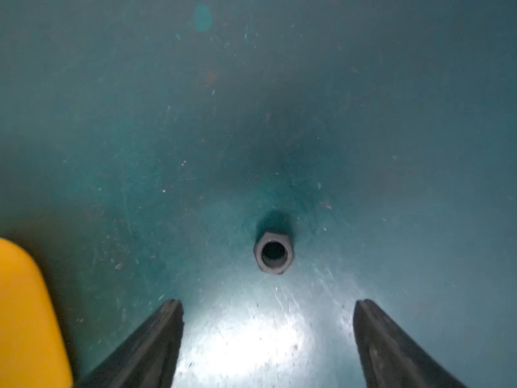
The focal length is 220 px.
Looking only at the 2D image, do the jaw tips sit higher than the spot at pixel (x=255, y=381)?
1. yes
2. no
1.
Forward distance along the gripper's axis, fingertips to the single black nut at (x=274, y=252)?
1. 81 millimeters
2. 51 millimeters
2.
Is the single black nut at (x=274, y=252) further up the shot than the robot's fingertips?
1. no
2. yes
2.
